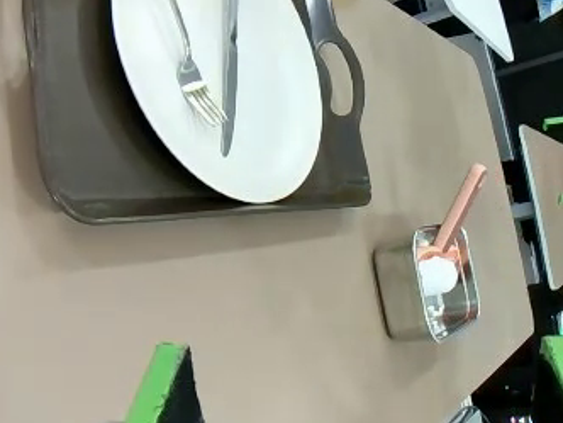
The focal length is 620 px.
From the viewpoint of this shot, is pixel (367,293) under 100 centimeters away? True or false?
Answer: true
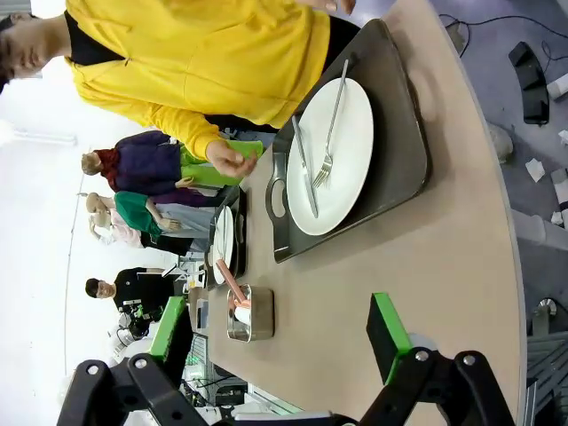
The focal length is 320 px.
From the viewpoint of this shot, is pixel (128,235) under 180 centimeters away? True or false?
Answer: false
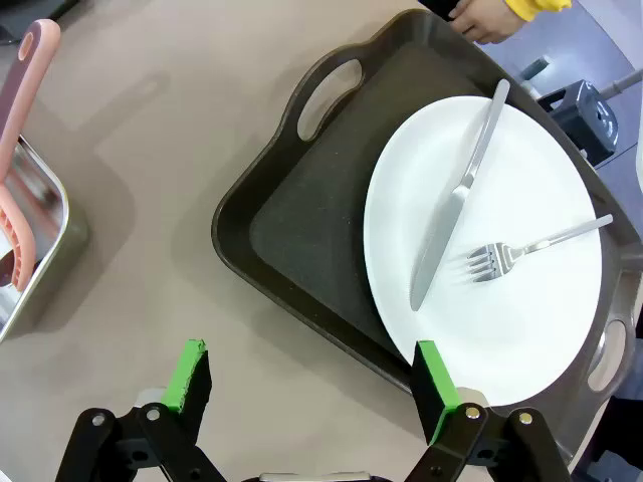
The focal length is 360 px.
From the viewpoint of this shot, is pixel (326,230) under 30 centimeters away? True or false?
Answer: true
